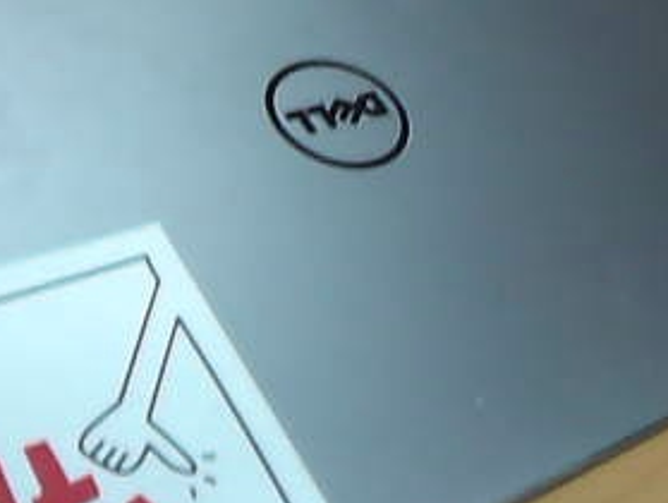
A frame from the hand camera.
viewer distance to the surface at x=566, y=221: 29.4 cm
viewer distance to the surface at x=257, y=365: 23.8 cm
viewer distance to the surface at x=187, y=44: 29.7 cm
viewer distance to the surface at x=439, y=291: 26.6 cm
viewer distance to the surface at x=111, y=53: 28.6 cm
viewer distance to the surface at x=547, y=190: 30.0 cm
